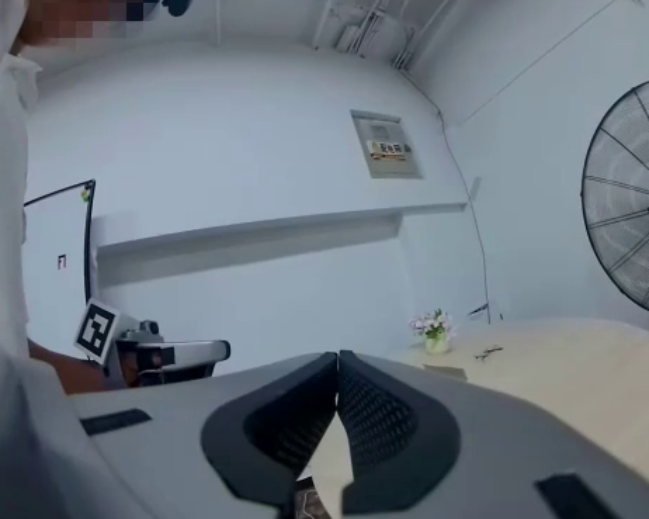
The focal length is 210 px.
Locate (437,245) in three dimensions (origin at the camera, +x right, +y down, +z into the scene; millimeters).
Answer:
(751, -90, 1295)

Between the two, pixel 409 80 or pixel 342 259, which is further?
pixel 409 80

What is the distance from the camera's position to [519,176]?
3.382 ft

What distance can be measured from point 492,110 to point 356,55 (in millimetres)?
1268

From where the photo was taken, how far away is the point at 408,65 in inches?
60.93

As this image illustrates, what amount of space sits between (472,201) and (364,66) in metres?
1.488

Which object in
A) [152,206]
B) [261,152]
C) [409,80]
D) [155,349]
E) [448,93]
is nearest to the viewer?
[155,349]

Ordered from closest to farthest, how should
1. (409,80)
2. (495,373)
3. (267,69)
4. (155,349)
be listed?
1. (155,349)
2. (495,373)
3. (267,69)
4. (409,80)

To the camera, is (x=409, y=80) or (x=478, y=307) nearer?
(x=478, y=307)

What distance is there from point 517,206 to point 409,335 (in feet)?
3.808

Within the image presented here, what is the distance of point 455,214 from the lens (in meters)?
1.412

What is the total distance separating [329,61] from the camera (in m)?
1.320

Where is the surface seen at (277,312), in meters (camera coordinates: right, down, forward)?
(-0.236, 0.267, 1.046)

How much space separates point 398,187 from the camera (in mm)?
1224

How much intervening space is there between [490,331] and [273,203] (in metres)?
1.158

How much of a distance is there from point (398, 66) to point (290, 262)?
215.2 cm

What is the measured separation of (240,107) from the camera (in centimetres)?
104.2

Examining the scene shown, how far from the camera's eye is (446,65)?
4.078 feet

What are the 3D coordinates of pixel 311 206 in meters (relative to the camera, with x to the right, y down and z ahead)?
(-0.068, -0.266, 1.040)

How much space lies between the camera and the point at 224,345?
0.237 metres

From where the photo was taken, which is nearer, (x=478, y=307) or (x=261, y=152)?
(x=261, y=152)

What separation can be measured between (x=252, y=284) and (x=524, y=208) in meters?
1.754

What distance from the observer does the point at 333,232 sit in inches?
47.89
